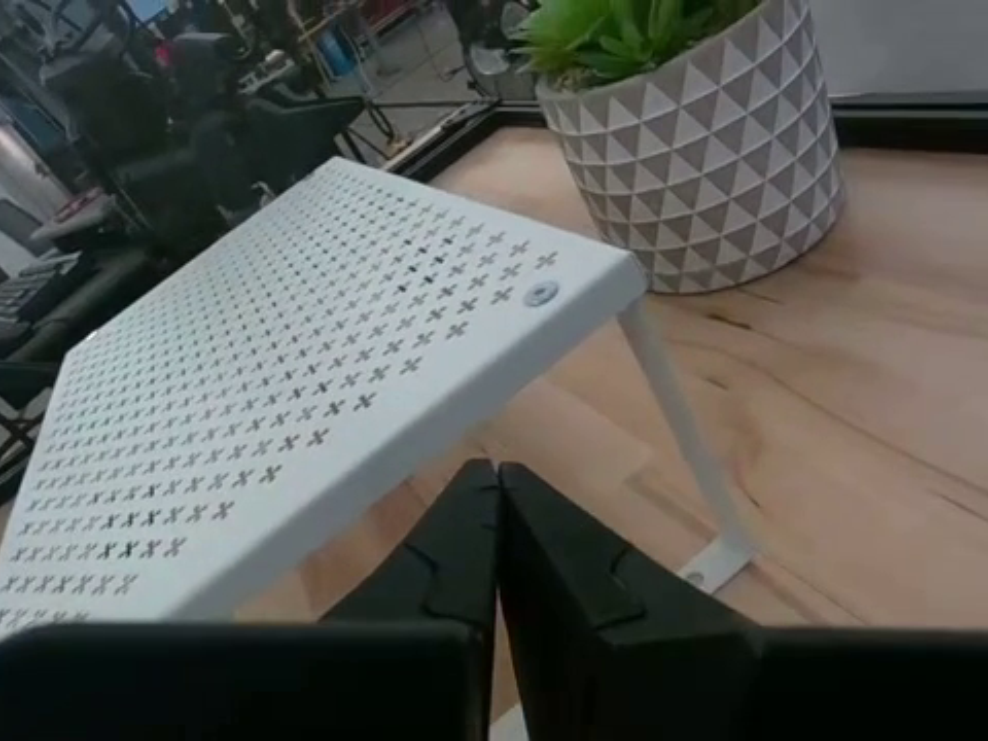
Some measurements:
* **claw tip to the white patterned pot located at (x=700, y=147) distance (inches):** 10.3
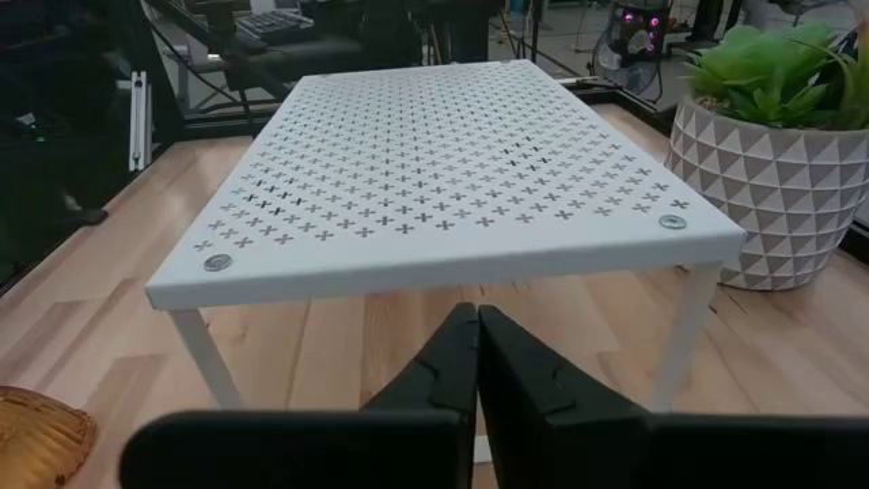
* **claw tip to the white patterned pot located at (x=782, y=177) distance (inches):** 11.2
